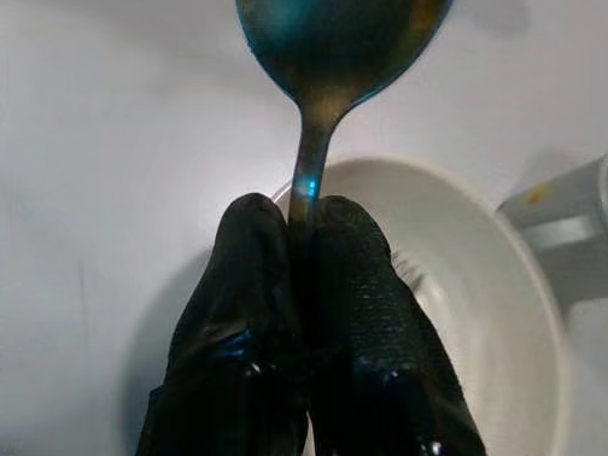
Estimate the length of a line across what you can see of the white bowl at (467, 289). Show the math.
Real size: about 13.7 cm
Opposite edges: (386, 159), (564, 445)
Size in the image = sqrt((564 - 386)^2 + (445 - 159)^2) = 337 px
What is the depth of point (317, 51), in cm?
10.1
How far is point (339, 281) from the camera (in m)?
0.070
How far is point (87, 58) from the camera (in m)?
0.255
